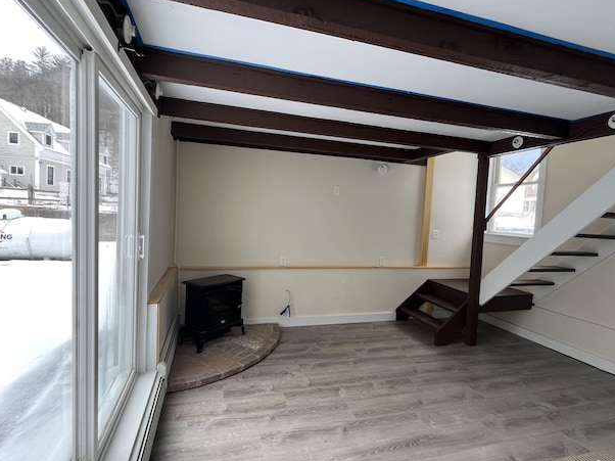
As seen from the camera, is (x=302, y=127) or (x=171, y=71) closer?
(x=171, y=71)

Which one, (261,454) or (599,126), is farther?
(599,126)

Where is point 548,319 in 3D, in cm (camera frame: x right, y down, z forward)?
(292, 108, 364)

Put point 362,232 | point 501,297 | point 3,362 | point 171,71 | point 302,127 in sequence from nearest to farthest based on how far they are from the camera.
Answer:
point 3,362
point 171,71
point 302,127
point 501,297
point 362,232

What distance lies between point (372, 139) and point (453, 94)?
92 cm

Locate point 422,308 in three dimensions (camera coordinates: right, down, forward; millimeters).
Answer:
(1701, 1151, 4434)

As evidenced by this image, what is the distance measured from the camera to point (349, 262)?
13.7ft

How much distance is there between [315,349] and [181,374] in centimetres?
138

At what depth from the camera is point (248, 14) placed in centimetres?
112

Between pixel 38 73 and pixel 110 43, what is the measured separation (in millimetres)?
410

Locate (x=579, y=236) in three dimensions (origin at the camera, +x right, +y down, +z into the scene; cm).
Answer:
(254, 6, 281)

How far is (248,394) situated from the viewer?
2391 millimetres

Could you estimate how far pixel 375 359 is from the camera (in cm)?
309

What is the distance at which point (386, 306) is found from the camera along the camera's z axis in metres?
4.26

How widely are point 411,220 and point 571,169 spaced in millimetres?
1852

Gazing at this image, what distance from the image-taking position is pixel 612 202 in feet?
7.73

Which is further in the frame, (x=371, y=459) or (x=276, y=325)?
(x=276, y=325)

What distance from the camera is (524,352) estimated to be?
11.3ft

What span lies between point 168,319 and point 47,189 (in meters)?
2.18

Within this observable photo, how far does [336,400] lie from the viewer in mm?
2367

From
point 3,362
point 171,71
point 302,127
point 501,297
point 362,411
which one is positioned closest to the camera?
point 3,362

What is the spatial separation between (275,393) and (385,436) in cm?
89

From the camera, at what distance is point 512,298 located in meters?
3.57
